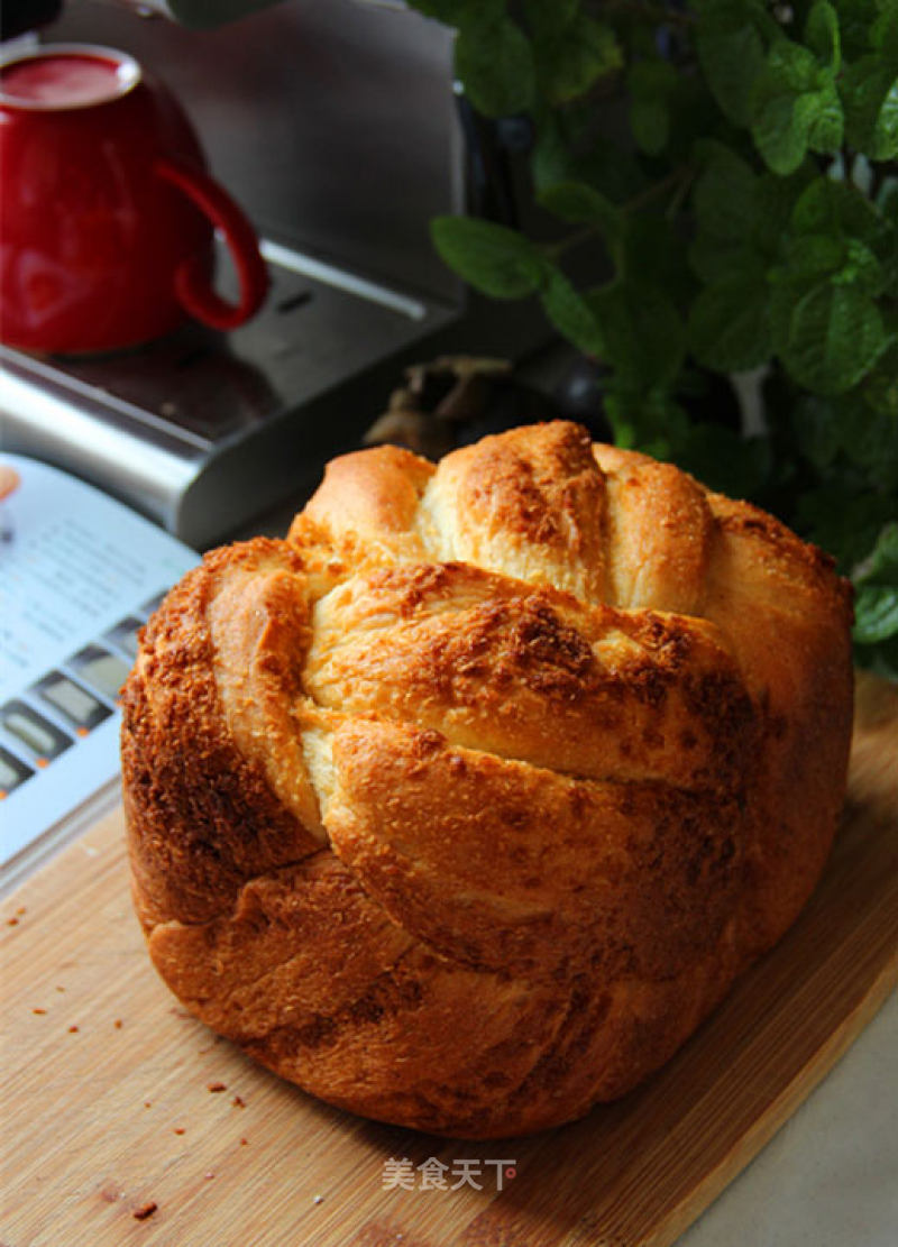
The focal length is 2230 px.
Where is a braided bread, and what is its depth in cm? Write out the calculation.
Position in the image: (486, 777)
Edges: (157, 966), (831, 568)
Apparent size = √((831 - 157)² + (966 - 568)²) = 783 px
True size ≈ 18.0 cm
Depth = focal length · true size / apparent size = 2230 · 18.0 / 783 = 51.3 cm
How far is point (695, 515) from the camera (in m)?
0.543
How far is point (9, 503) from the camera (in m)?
0.715
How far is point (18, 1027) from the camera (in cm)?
54.5
